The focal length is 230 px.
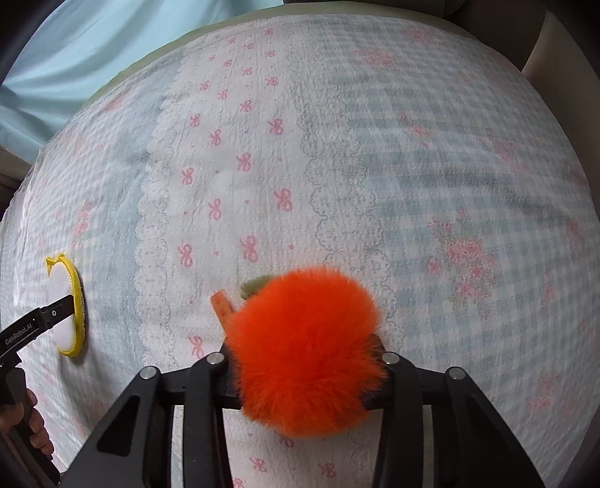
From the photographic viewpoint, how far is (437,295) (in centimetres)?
11.7

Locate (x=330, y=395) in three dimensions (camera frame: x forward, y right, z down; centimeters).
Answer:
(6.4, 1.0, 4.5)

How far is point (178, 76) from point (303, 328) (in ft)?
1.003

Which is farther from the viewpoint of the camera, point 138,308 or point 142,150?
point 142,150

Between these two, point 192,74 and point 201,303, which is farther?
point 192,74

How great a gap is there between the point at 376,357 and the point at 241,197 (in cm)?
11.9

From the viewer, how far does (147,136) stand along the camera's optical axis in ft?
0.556

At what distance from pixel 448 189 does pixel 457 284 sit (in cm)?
6.3

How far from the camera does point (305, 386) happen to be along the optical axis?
6.5 centimetres

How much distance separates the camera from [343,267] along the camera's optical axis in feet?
0.417

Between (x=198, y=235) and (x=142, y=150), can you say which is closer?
(x=198, y=235)

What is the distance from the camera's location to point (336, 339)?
7.2 centimetres

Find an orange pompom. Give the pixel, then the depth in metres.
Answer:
[304, 349], 0.070 metres

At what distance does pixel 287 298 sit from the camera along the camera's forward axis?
80 mm

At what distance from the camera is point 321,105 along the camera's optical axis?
5.86 inches

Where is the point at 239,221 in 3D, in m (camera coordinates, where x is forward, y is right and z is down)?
(0.139, -0.038, -0.022)

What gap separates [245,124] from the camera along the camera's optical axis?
153 millimetres
